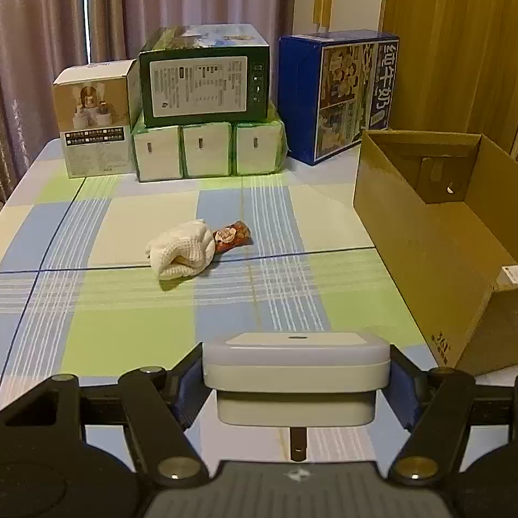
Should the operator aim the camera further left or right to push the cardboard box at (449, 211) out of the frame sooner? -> left
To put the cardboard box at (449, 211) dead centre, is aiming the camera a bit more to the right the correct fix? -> yes
